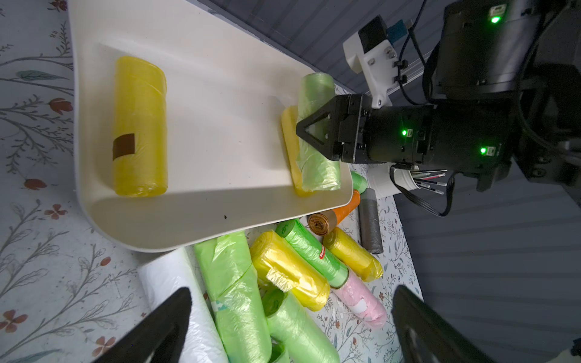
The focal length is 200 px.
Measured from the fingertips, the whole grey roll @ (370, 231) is 42.1 cm away.
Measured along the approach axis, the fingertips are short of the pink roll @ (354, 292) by 16.6 cm.
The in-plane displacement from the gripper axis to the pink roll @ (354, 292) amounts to 10.9 cm right and 22.7 cm down.
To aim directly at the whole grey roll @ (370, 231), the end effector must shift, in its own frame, down.
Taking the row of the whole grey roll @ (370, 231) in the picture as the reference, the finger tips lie below it.
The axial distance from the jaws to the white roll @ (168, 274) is 6.4 cm.
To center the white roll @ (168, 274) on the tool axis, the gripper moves 10.8 cm left and 6.2 cm down.
